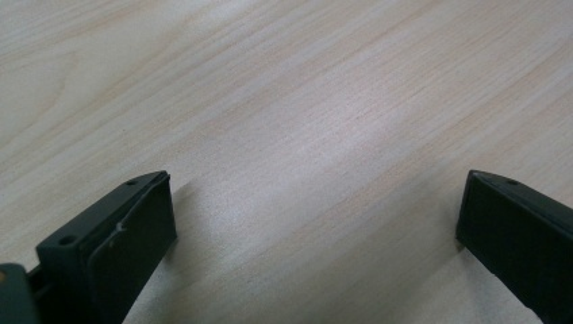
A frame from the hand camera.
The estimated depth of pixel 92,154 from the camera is 4.1 inches.
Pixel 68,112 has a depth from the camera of 4.3 inches.
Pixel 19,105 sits 4.3 inches from the camera.
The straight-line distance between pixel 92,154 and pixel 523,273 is 5.2 inches.
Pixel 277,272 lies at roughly 3.7 inches from the camera.
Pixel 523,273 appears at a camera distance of 2.6 inches.
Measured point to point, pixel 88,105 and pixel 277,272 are 3.6 inches apart.
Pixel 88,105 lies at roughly 4.3 inches from the camera.
